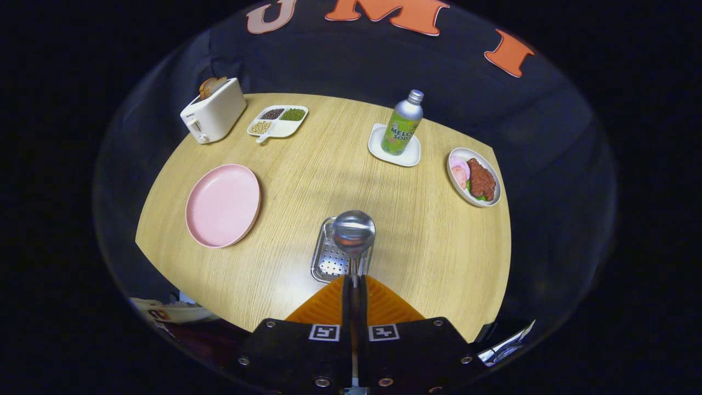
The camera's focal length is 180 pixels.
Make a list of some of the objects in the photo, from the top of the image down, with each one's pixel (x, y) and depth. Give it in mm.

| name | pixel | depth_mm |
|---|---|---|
| green soda bottle | [407, 115] | 298 |
| white divided plate | [279, 128] | 419 |
| white divided plate | [465, 153] | 445 |
| white divided plate | [411, 156] | 430 |
| brown fried meat | [482, 182] | 393 |
| pink plate | [223, 206] | 322 |

